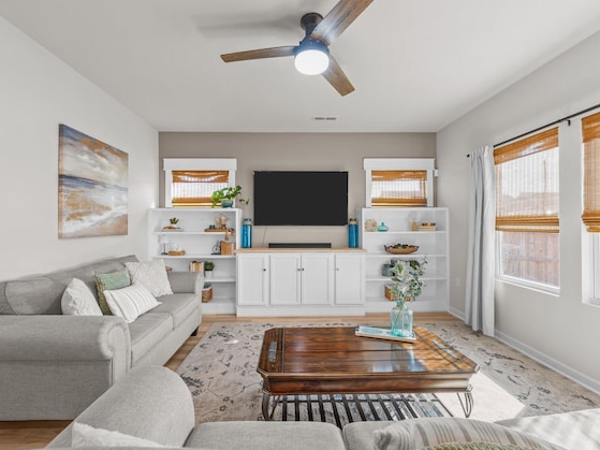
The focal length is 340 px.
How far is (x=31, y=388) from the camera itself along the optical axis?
1.82 metres

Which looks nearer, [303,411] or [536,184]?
[303,411]

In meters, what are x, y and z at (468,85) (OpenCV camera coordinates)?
(1.67, -1.39, 3.37)

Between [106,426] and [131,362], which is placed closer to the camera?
[106,426]

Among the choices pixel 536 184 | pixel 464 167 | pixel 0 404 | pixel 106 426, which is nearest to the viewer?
pixel 106 426

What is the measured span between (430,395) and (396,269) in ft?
3.04

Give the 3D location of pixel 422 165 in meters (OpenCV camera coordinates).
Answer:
(1.81, -0.88, 5.02)

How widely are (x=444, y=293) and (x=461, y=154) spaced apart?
195 cm

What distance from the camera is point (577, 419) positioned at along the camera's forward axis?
1324 millimetres

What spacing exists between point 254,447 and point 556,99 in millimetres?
3379

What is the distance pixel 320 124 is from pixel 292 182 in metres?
0.90

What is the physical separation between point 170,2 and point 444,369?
275 centimetres

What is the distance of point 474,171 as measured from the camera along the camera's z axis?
3853 millimetres

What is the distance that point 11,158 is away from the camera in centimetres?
232

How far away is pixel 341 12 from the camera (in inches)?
72.4

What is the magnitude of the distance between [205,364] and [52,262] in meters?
1.51

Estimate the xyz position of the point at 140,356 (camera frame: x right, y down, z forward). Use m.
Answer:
(-1.07, 0.88, 2.24)

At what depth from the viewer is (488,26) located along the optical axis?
2.37 meters

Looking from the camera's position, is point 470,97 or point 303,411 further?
point 470,97

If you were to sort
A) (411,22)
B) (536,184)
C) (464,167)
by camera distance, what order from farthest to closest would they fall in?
(464,167), (536,184), (411,22)

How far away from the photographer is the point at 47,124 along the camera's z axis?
2676 millimetres

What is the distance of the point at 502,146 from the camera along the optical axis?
11.6 feet

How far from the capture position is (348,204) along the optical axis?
5012 mm
